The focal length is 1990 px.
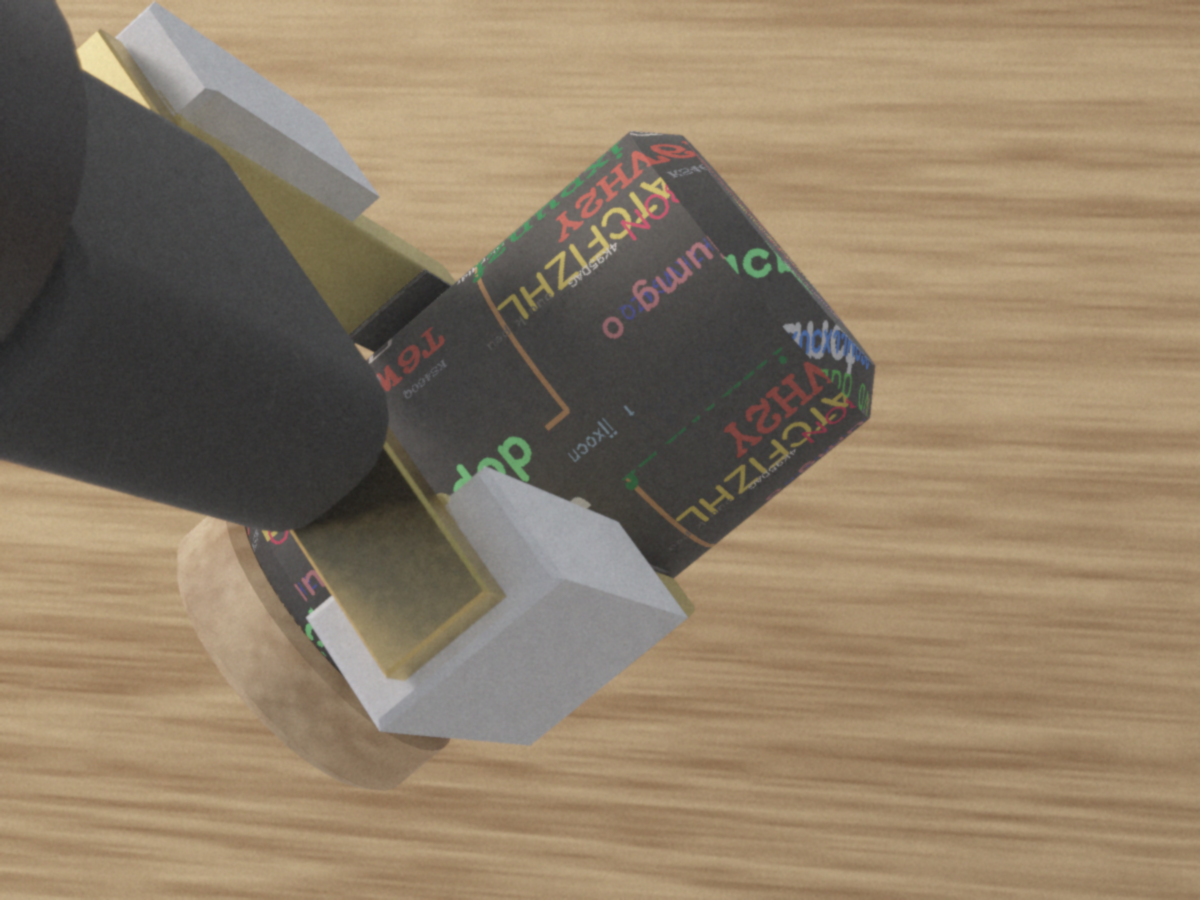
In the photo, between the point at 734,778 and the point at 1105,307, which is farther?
the point at 734,778

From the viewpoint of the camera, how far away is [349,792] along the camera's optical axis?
2.418 feet

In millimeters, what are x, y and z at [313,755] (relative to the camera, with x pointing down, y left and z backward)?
(49, 46, -319)

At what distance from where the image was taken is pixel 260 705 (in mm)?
316

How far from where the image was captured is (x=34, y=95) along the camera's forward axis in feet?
0.552

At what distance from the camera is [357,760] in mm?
323

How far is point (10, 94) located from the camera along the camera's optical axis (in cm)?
16.5

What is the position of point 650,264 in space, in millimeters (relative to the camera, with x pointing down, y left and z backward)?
(-28, -8, -300)

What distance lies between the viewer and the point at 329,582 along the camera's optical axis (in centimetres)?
23.5

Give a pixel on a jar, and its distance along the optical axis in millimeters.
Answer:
(571, 395), 302 millimeters

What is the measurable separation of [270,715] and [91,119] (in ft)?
0.430

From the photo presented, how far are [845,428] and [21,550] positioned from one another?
0.494 m

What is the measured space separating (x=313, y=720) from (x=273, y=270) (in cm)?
10.8

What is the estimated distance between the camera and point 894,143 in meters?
0.653

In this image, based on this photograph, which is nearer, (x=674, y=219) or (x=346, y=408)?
(x=346, y=408)

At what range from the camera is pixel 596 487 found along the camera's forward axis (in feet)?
0.999

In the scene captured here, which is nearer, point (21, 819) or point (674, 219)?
point (674, 219)

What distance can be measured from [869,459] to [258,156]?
425mm
